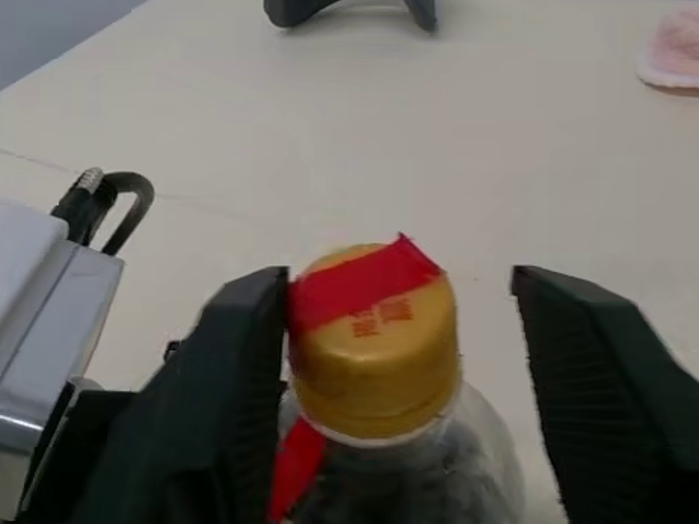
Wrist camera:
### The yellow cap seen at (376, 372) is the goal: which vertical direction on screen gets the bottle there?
up

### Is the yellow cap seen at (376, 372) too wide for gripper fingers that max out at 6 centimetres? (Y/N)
N

